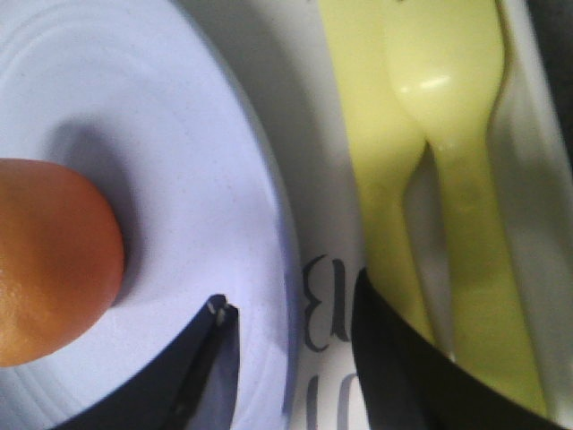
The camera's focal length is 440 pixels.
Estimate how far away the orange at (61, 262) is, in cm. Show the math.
Physical size ≈ 6.0 cm
Endpoints: (61, 166), (61, 347)
Size in the image = 347 - 166 = 181 px
Distance from the camera = focal length · physical size / size in the image = 440 · 6.0 / 181 = 14.6 cm
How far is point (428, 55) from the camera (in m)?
0.104
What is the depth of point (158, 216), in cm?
16.0
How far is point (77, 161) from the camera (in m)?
0.180
